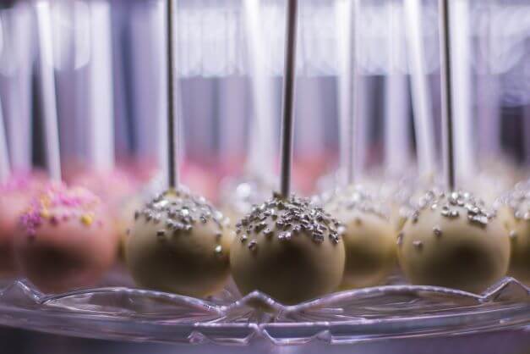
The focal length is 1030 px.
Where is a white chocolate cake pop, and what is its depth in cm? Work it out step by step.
Position in the image: (287, 251)
Endpoints: (232, 246), (344, 256)
Size in pixels = √((344 − 232)² + (256 − 246)²) = 112 px
Physical size ≈ 3.8 cm
Distance = focal length × physical size / size in pixels = 1030 × 3.8 / 112 = 34.9 cm
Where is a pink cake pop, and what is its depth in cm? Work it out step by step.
Position in the image: (59, 210)
Endpoints: (41, 9), (67, 289)
Size in pixels = √((67 − 41)² + (289 − 9)²) = 281 px
Physical size ≈ 10.5 cm
Distance = focal length × physical size / size in pixels = 1030 × 10.5 / 281 = 38.5 cm
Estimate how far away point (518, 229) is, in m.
0.384
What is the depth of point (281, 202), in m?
0.357
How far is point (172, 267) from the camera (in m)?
0.361
